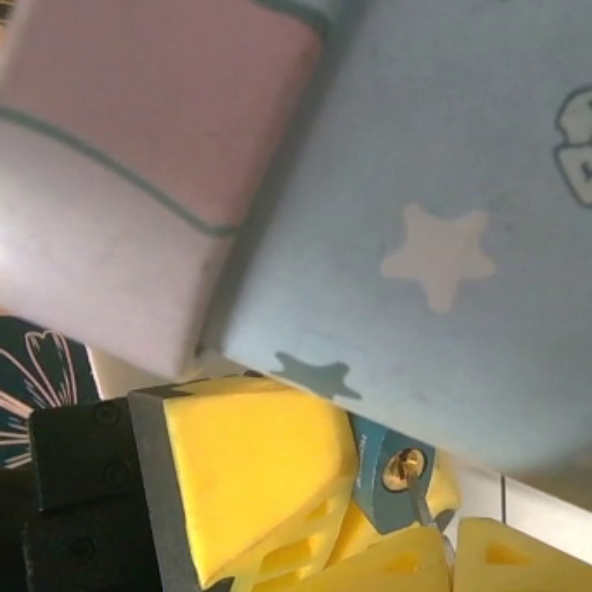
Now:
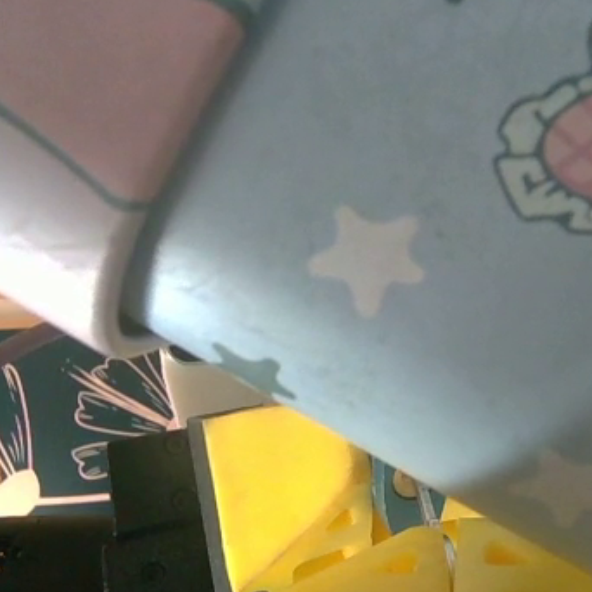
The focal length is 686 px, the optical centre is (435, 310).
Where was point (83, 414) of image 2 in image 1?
out of view
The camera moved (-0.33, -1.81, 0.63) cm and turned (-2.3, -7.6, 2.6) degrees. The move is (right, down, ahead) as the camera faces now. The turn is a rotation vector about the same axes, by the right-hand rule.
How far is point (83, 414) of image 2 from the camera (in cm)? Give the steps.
In image 1: out of view, so can't triangulate
Depth ≈ 69.3 cm
